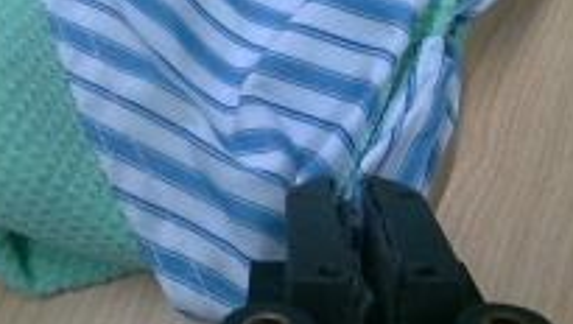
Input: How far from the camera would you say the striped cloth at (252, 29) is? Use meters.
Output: approximately 0.139 metres
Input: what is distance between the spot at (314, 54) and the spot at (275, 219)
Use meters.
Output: approximately 0.035 metres
